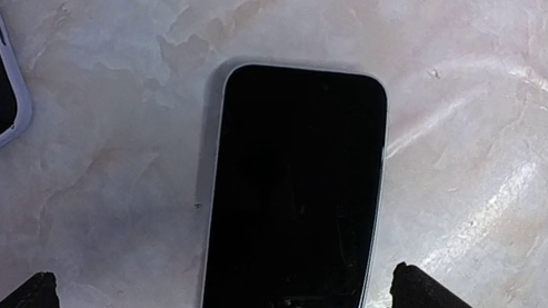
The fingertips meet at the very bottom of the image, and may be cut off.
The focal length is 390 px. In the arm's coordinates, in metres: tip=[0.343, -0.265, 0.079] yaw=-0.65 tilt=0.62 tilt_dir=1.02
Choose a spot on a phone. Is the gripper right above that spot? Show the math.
Phone: at (301, 131)
Spot straight below the gripper: (235, 248)
Offset right in the picture ~ 0.028 m
Offset up in the picture ~ 0.048 m
Picture right, in the arm's axes = (cos(yaw), sin(yaw)) = (cos(-0.65), sin(-0.65)) = (0.796, -0.605)
Picture up, in the arm's axes = (-sin(yaw), cos(yaw)) = (0.605, 0.796)
Move = offset right * picture right + offset up * picture up = 0.028 * (0.796, -0.605) + 0.048 * (0.605, 0.796) = (0.051, 0.021) m
New position = tip + move = (0.343, -0.265) + (0.051, 0.021) = (0.394, -0.244) m
Length of the move = sqrt(0.051**2 + 0.021**2) = 0.055 m
Lined up (within 0.02 m)? 0.055 >= 0.02, so no
